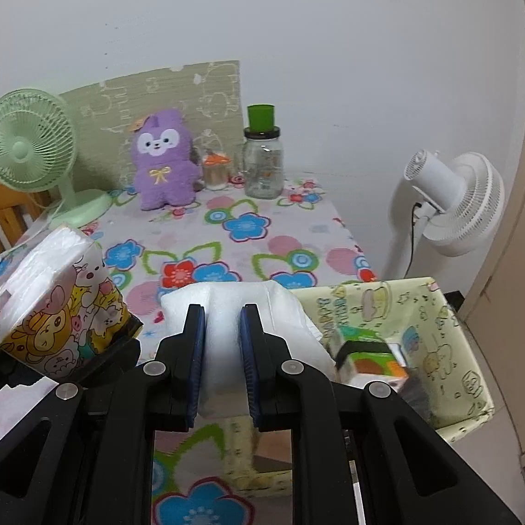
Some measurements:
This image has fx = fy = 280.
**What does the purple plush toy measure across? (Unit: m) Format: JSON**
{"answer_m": 0.122}

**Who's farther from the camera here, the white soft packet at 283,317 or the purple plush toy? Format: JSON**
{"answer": "purple plush toy"}

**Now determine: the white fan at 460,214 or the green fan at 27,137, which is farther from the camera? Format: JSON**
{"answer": "white fan"}

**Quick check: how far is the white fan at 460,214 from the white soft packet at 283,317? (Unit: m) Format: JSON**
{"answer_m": 0.646}

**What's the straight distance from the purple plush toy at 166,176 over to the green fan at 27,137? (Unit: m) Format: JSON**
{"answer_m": 0.290}

